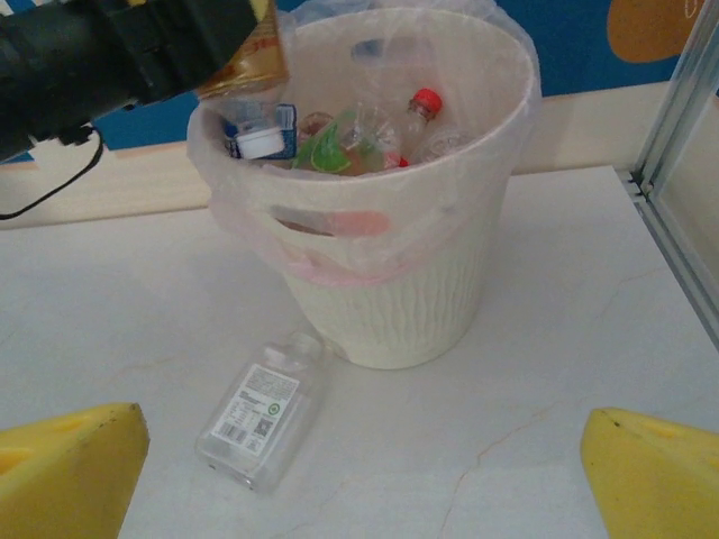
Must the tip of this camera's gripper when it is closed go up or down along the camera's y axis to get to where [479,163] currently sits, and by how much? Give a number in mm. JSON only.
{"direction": "up", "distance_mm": 101}

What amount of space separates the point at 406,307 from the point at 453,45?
24.5 centimetres

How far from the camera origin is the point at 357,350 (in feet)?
1.592

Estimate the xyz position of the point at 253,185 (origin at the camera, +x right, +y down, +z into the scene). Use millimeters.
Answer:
(-68, -55, 289)

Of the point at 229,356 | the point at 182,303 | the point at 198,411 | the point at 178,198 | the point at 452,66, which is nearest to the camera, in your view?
the point at 452,66

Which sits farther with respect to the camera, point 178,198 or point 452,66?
point 178,198

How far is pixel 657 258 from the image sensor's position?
1.829 ft

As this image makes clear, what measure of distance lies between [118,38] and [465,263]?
0.294m

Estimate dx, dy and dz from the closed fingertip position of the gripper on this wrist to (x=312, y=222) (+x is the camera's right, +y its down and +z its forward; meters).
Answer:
(-0.031, -0.064, 0.198)

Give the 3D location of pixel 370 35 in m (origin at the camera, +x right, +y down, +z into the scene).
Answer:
(0.012, -0.226, 0.423)

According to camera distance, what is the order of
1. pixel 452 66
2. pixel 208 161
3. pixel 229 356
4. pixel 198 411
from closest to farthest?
1. pixel 208 161
2. pixel 452 66
3. pixel 198 411
4. pixel 229 356

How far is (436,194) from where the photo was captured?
0.917 ft

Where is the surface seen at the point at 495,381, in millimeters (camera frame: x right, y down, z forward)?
(153, 124, 487)

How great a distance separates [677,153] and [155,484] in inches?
31.04

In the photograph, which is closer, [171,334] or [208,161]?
[208,161]

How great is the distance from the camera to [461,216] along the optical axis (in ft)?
1.011

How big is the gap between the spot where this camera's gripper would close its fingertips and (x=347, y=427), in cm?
40.8

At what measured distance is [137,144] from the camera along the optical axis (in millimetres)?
651

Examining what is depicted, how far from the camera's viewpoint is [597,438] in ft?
0.294

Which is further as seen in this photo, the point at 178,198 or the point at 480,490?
the point at 178,198

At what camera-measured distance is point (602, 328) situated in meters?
0.509

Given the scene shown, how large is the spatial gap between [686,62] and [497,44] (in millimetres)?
352

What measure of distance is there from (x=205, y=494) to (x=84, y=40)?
42.2 cm

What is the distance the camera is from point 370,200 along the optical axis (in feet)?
0.912

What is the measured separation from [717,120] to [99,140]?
0.822m

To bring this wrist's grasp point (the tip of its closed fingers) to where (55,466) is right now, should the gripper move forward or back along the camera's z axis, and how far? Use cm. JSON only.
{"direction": "back", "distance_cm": 2.5}

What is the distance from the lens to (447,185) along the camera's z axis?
27.8 centimetres
